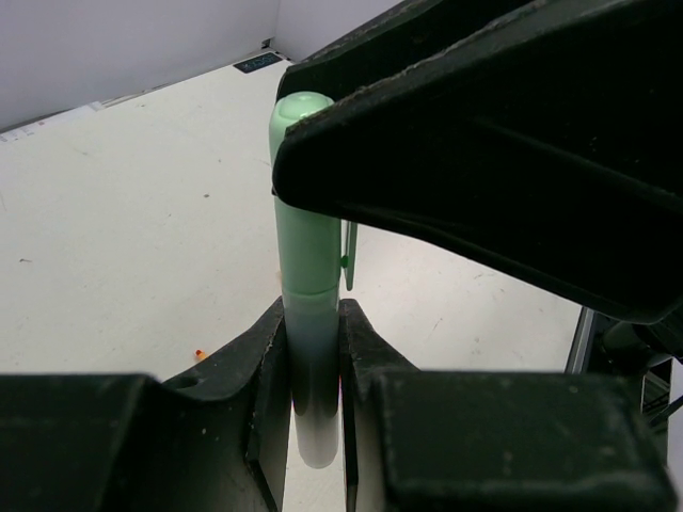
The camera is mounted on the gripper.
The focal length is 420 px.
- How far off is the spot at (268, 326) from the spot at (266, 481) in inches?
- Somewhere around 1.5 in.
- I need to know which of the spot at (248, 192) and the spot at (418, 226) is farther from the camera.
- the spot at (248, 192)
- Relative to the camera, is the spot at (379, 328) nearer than the spot at (266, 481)? Yes or no?
- no
- is the camera less than 2.6 in away from the spot at (268, 326)
Yes or no?
- no
- In the actual world, the spot at (418, 226) is how far from the spot at (379, 328) in inches?
- I'd say 15.8 in.
- If I drew a straight line from the spot at (376, 44) to the spot at (365, 112), how long would it be in inches?
- It's about 1.2 in.
- what is distance of the spot at (376, 44) to the camera
Report lengths in inches.
- Maybe 3.4 in.
